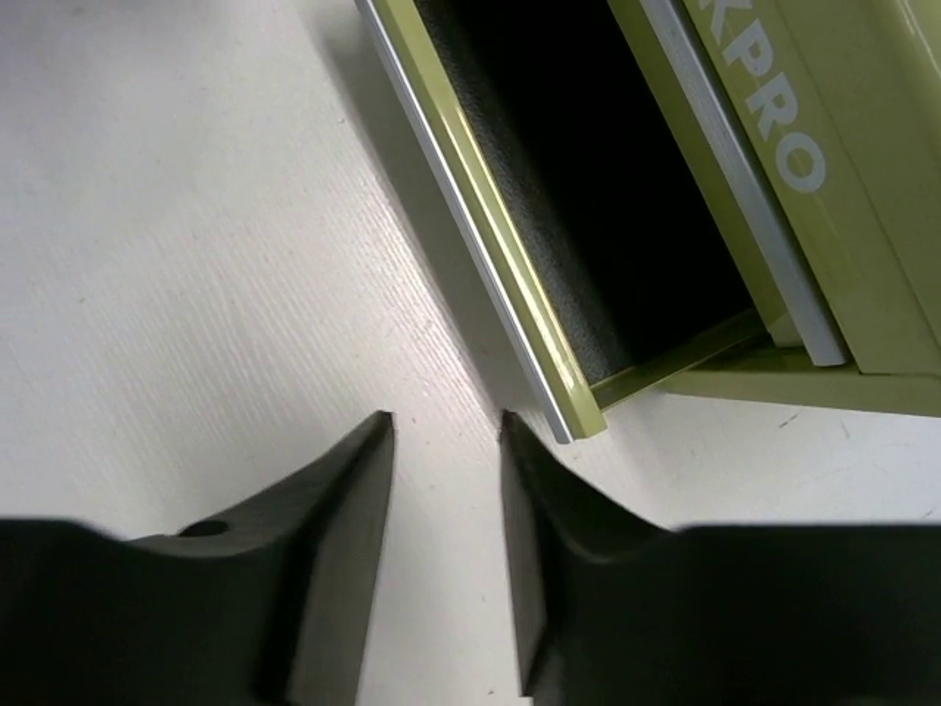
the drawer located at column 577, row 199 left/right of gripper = right
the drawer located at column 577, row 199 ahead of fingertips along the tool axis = 17.6 centimetres
